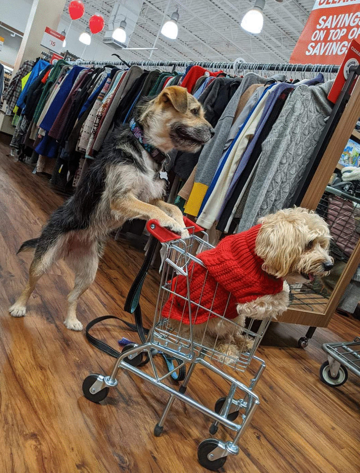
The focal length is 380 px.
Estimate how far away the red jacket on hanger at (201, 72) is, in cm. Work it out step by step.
Endpoints: (188, 92), (222, 70)
Actual span ≈ 34.9 cm
Apparent span = √((222 - 188)² + (92 - 70)²) = 40 px
Depth = focal length × actual span / apparent span = 380 × 34.9 / 40 = 331.6 cm
